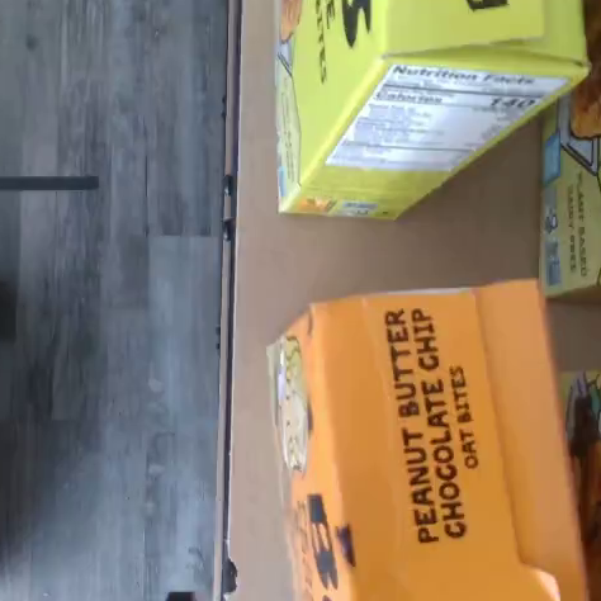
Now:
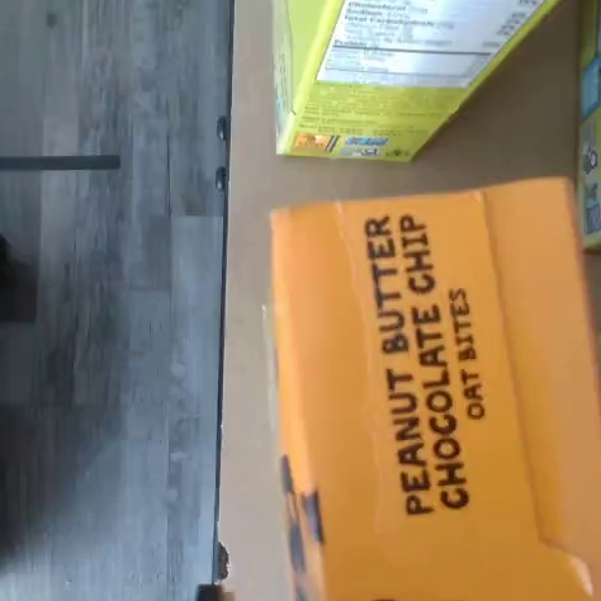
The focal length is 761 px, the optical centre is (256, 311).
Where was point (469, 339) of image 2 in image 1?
[466, 405]
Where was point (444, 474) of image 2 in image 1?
[447, 511]
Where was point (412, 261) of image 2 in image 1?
[422, 345]
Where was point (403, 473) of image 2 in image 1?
[416, 510]
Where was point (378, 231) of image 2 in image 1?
[395, 321]
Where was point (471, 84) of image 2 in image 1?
[453, 169]
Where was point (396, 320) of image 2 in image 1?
[409, 390]
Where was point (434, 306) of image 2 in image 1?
[439, 380]
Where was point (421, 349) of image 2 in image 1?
[429, 413]
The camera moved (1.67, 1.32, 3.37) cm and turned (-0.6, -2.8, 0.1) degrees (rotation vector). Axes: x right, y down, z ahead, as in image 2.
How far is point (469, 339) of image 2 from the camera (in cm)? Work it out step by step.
Match in image 1: (466, 405)
Lens distortion: small
With the camera's turn undone = (466, 405) rotated by (0.6, 2.8, -0.1) degrees = (506, 398)
Parallax in y = 398 - 339 = 59 px
Pixels from centre = 398 - 311 = 87 px
Depth = (focal length × move down - pixels from centre × move ahead) / parallax = (761 × 1.32 - 87 × 3.37) / 59 = (1004.52 - 293.19) / 59 = 711.33 / 59 = 12.1 cm
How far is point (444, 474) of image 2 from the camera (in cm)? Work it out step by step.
Match in image 1: (447, 511)
Lens distortion: small
With the camera's turn undone = (447, 511) rotated by (0.6, 2.8, -0.1) degrees = (487, 505)
Parallax in x = 487 - 444 = 43 px
Pixels from centre = 487 - 256 = 231 px
Depth = (focal length × move right - pixels from centre × move ahead) / parallax = (761 × 1.67 - 231 × 3.37) / 43 = (1270.87 - 778.47) / 43 = 492.4 / 43 = 11.5 cm
